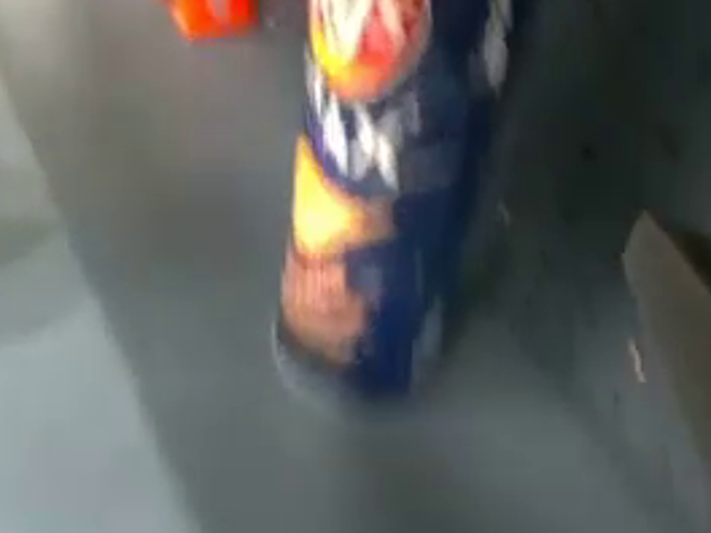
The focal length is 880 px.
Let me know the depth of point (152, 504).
That's 30.8 centimeters.
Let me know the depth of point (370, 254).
That's 28.8 centimeters.
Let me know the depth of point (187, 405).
That's 33.7 centimeters.
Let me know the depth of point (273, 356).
That's 35.9 centimeters.
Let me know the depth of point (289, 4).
That's 48.8 centimeters.
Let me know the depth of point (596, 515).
That's 32.8 centimeters.
